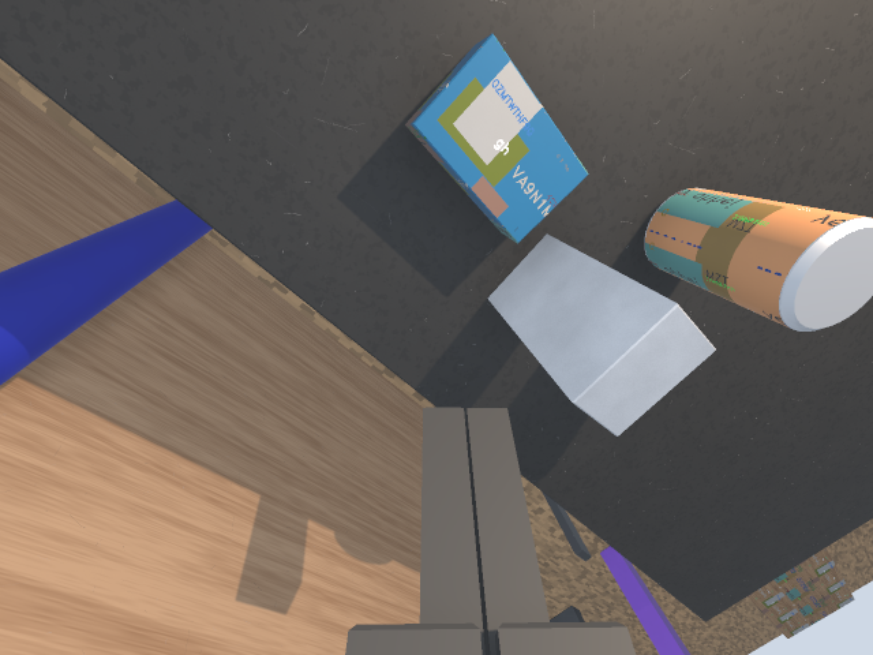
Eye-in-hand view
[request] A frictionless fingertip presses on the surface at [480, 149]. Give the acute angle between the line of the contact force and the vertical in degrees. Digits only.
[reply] 0
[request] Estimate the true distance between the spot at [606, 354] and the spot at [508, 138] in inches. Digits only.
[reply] 5.3
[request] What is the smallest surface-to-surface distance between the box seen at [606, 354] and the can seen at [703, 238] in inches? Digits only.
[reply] 2.2
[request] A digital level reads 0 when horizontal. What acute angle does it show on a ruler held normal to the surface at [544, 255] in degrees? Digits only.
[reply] 0
